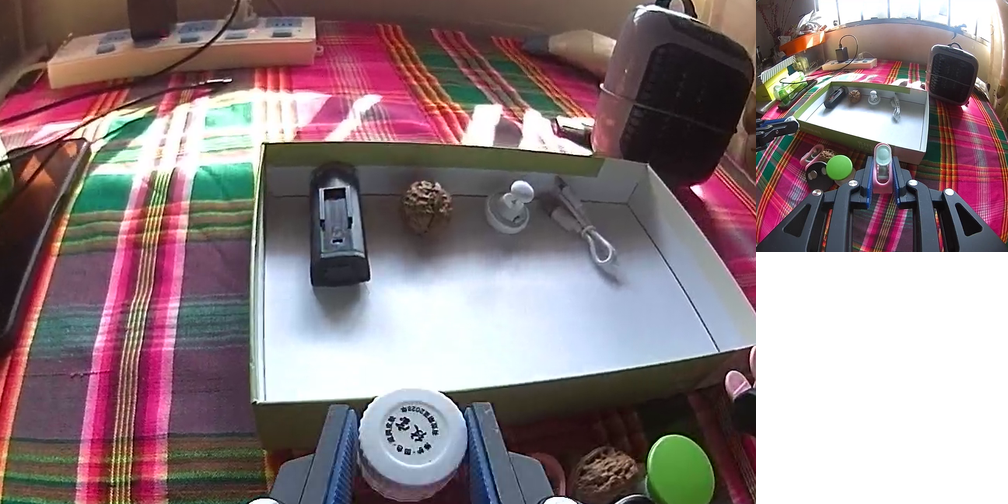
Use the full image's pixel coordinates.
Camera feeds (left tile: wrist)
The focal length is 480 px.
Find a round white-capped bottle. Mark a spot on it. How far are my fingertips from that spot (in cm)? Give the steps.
Where the fingertips would meet: at (408, 421), depth ≈ 13.1 cm
Round white-capped bottle: at (414, 441), depth ≈ 11.0 cm
Forward = object depth - fingertip depth = 11.0 - 13.1 = -2.1 cm
Right of the fingertips ≈ 0.1 cm
Down from the fingertips ≈ -0.1 cm
Total distance = √(forward² + right² + down²) = √((-2.1)² + 0.1² + (-0.1)²) = 2.1 cm
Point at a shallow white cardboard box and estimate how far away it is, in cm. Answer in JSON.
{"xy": [286, 422], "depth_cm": 14.5}
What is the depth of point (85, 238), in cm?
21.1
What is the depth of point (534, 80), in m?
0.441
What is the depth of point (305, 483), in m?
0.086
